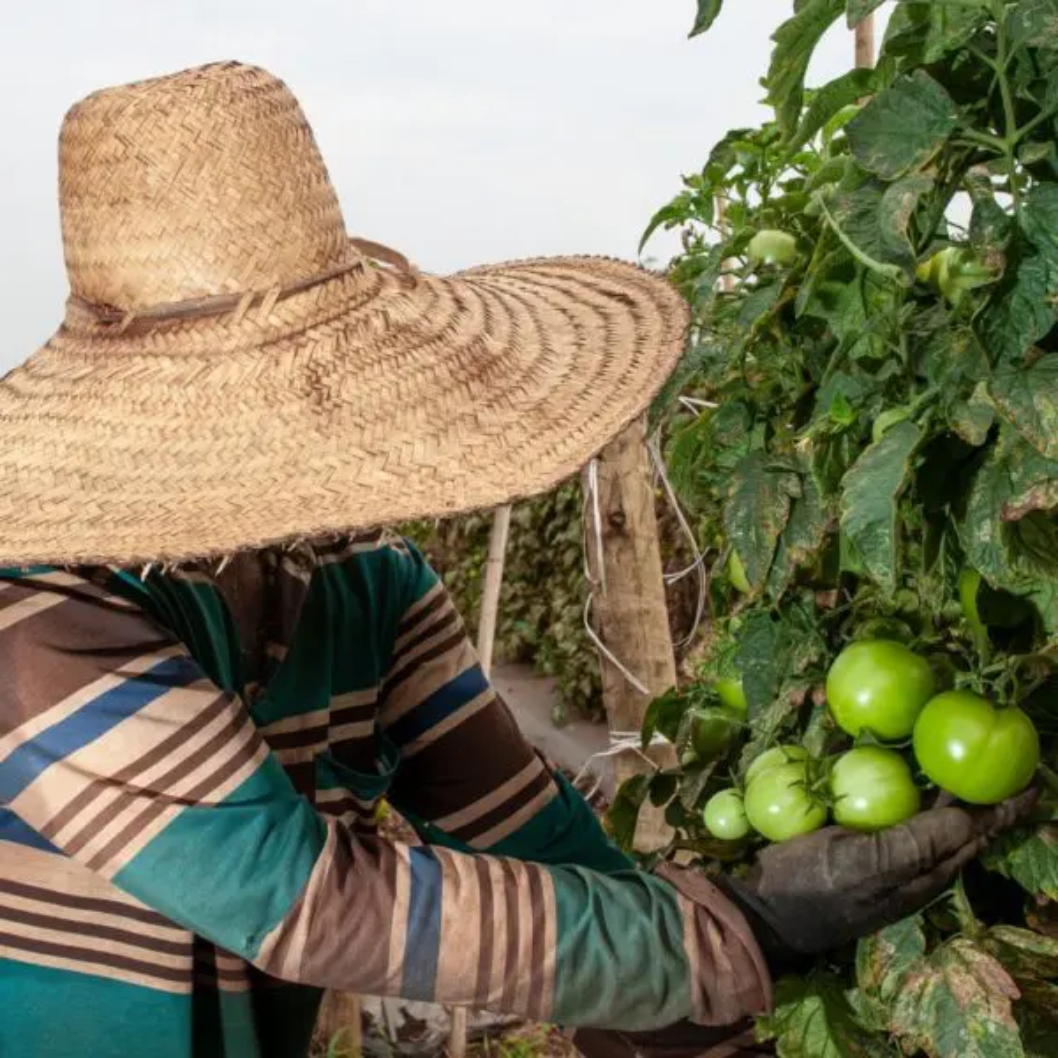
What's the minimum gripper opening that fits around the hat crown? (in meters)
0.18
teleop here, will the green tomato at (976, 746) fit between the pads at 0.034 metres open?
no
What's the range from the camera to the work glove at (859, 877)? (in meters)
1.51
Tell me the distance from the camera to the hat crown. (in meters)
1.60
Distance from the work glove at (859, 877) to the shirt sleeve at (473, 746)? (in meters)
0.46
